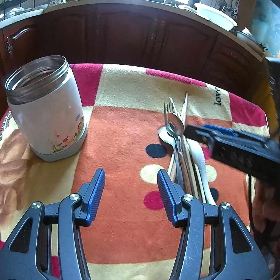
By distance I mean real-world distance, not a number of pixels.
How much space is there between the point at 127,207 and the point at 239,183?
0.229m

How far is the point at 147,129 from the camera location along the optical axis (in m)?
0.238

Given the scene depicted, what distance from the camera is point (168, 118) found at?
0.224m

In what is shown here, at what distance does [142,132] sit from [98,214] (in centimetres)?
15.0

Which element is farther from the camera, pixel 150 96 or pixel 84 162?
pixel 150 96

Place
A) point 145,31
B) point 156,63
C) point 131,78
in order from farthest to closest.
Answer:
point 156,63 → point 145,31 → point 131,78

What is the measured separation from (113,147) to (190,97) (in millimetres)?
210

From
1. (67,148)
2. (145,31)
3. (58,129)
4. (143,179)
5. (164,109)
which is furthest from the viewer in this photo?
(145,31)

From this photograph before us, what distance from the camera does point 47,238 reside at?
0.051m

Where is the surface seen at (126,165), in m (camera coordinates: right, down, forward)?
(-0.019, 0.037, 0.193)

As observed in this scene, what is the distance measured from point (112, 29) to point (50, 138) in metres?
0.859

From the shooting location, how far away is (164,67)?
2.793 ft

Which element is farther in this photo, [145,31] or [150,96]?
[145,31]

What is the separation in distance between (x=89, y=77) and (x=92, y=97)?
49mm

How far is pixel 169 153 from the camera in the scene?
0.218m

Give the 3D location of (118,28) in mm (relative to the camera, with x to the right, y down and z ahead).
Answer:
(-123, -708, 618)

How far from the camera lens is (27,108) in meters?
0.092

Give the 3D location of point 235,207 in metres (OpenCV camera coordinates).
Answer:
(0.182, 0.125, 0.177)

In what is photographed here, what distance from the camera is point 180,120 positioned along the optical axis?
8.12 inches

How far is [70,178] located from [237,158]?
19.5 cm

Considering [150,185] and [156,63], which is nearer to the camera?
[150,185]

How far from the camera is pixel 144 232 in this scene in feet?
0.466

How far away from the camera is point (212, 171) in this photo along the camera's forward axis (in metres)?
0.213
